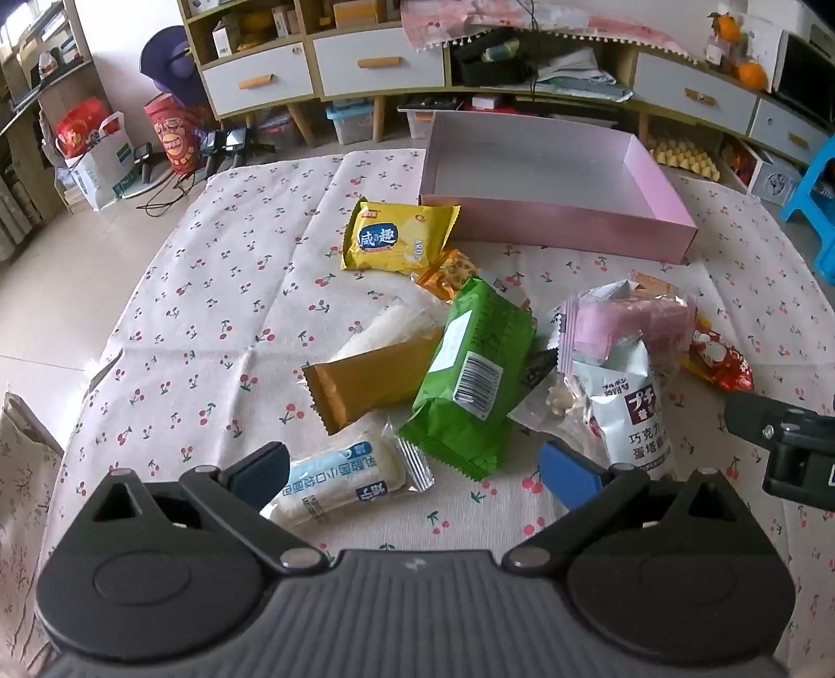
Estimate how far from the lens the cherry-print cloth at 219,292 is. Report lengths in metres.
0.318
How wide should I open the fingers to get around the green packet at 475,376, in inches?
1.9
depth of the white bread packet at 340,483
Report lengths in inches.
7.7
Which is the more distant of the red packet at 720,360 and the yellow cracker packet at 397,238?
yellow cracker packet
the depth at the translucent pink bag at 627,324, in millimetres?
175
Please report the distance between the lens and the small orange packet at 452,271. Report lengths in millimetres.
266
